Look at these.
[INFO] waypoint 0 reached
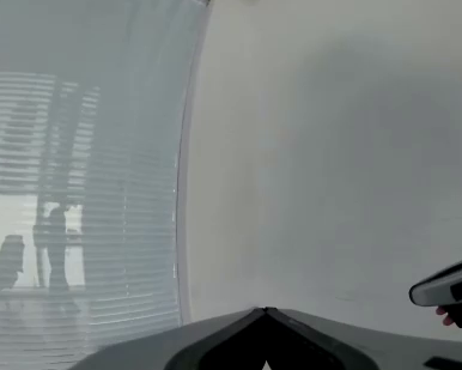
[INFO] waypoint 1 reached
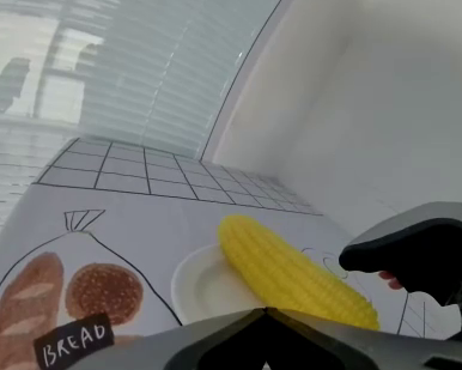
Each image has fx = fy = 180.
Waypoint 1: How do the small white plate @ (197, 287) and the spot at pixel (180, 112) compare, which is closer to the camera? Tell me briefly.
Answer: The small white plate @ (197, 287).
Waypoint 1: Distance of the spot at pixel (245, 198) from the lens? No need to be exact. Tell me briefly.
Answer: I'd say 0.35 m.
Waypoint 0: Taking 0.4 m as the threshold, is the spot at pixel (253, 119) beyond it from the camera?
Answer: yes
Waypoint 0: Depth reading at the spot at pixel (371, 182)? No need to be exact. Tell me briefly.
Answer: Maybe 0.36 m.
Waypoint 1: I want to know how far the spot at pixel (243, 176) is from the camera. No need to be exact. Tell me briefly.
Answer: 0.50 m or so.
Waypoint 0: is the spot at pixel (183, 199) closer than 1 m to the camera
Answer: yes
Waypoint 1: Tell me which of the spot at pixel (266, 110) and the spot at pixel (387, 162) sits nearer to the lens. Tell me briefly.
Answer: The nearer one is the spot at pixel (387, 162).
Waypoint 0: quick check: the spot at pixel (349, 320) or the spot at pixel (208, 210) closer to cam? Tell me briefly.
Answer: The spot at pixel (349, 320), I think.
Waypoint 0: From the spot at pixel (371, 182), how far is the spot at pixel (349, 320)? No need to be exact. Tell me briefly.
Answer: Just about 0.36 m.
